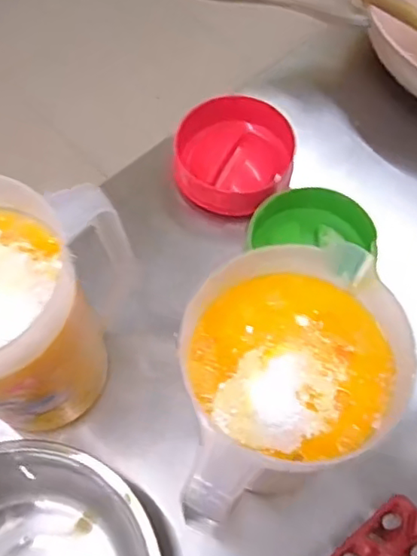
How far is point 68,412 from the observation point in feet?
1.610

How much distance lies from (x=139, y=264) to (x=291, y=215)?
17.6cm

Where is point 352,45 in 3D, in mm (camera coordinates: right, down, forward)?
(171, -274, 696)

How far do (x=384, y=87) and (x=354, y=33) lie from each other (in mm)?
71

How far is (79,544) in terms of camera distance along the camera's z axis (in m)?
0.493

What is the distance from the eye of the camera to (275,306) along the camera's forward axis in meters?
0.381

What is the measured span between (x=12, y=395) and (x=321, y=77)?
0.532m

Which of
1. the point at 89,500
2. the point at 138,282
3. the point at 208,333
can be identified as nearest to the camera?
the point at 208,333

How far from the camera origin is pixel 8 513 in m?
0.502

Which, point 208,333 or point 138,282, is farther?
point 138,282

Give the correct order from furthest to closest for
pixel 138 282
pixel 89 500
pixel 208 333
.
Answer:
pixel 138 282 → pixel 89 500 → pixel 208 333

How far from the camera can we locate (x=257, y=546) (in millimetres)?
515

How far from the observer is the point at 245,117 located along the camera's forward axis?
2.071 ft

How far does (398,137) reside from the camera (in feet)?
2.269

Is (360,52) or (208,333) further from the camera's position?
(360,52)

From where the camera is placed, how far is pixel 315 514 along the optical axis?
0.516 meters

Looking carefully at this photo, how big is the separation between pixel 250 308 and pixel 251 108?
0.317 metres

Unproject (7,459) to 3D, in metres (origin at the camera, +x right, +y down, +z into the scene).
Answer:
(-0.159, 0.144, 0.468)

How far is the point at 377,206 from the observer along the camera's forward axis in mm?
680

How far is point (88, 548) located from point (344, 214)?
378mm

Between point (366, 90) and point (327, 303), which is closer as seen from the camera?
point (327, 303)

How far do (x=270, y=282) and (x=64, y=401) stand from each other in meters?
0.203

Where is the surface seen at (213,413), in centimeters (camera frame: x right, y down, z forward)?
(0.3, 8.0, 35.1)
